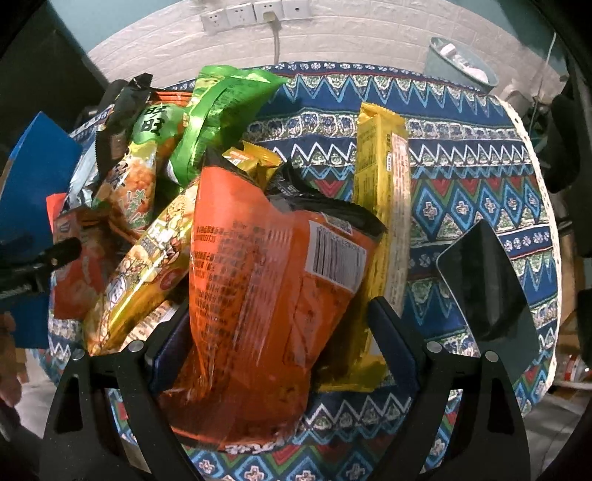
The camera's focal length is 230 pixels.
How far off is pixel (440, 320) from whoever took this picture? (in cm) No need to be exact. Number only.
14
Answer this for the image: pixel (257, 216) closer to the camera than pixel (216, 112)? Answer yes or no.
yes
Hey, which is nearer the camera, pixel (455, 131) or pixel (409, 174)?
pixel (409, 174)
